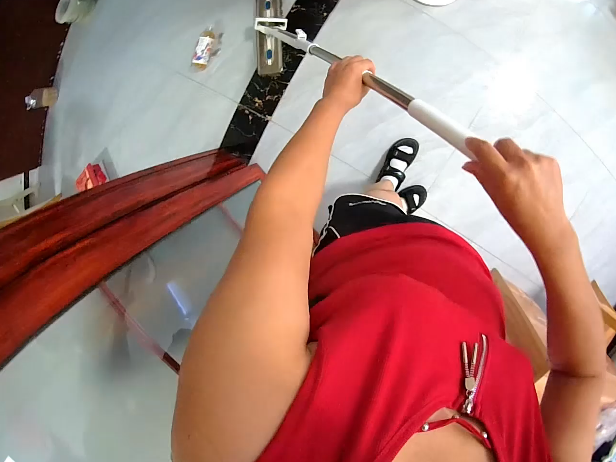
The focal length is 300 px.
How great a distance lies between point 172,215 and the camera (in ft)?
2.542

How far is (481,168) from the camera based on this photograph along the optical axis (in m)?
0.256

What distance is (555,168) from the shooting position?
8.09 inches

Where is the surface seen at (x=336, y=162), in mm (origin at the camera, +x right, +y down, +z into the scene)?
(122, -302, 1280)

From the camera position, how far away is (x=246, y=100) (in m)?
1.276

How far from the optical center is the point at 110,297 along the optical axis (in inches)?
19.93

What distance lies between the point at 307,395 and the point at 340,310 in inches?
4.26

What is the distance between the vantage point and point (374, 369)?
192mm

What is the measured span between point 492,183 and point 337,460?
0.272 meters

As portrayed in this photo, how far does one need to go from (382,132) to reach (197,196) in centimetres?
82.9

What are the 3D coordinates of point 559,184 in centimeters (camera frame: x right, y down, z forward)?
(24.2, -4.1, 20.7)

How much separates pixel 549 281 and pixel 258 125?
1302 millimetres

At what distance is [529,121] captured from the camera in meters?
0.983

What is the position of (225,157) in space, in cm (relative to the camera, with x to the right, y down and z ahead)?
(-40.6, -34.8, 135.8)

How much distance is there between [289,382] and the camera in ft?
0.563

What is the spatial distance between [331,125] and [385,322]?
0.301 meters

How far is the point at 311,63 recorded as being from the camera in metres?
1.142
